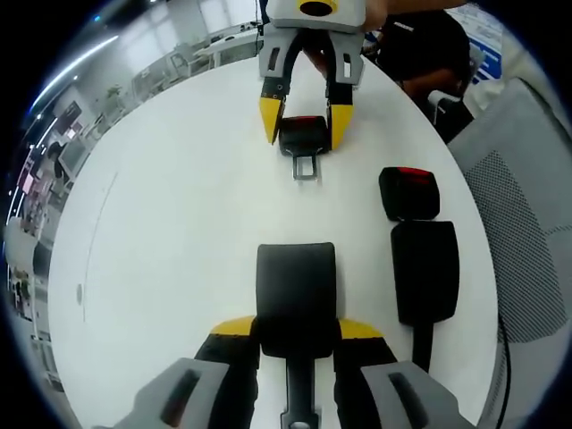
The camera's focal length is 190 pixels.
Between pixel 422,117 and pixel 405,353, the object deeper in the scene is pixel 422,117.
In this image, the depth of pixel 187,198 is roughly 18.4 cm.
The distance of pixel 205,227 from pixel 273,277 is about 9.9 cm.
From the lens, pixel 281,193 is about 17.3 cm away.
Taking depth into account, pixel 187,198 and pixel 405,353 are 25.6 cm apart.
